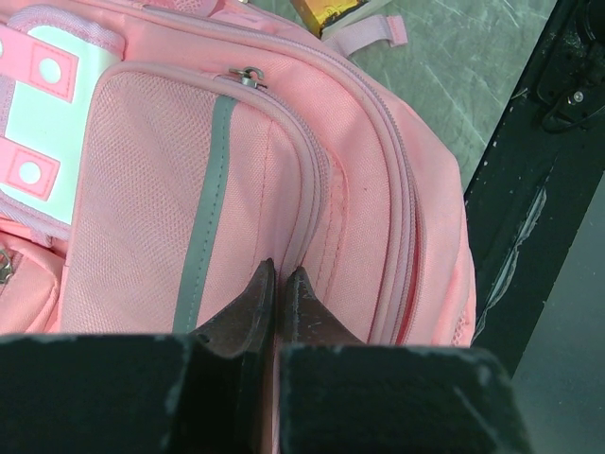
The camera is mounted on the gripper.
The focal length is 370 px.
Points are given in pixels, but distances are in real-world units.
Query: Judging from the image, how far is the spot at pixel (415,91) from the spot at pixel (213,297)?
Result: 27.7 centimeters.
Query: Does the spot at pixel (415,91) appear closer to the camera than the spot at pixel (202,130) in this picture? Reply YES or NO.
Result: NO.
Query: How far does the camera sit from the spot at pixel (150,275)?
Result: 14.8 centimeters.
